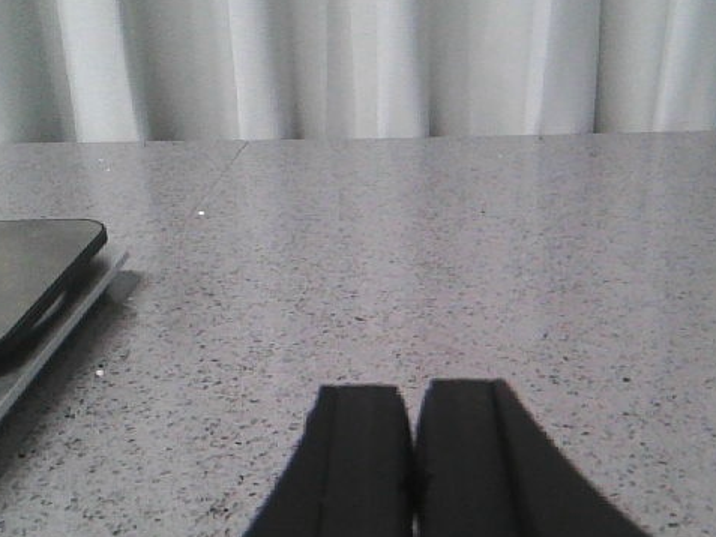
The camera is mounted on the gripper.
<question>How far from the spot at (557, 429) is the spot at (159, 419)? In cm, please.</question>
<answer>15.2</answer>
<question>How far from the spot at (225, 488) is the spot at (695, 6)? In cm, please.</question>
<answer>59.3</answer>
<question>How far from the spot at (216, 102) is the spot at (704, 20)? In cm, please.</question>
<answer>45.3</answer>
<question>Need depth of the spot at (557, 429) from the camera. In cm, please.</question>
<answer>27.6</answer>
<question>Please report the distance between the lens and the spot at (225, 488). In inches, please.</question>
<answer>10.1</answer>
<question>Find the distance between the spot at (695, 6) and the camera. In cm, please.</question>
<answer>63.3</answer>
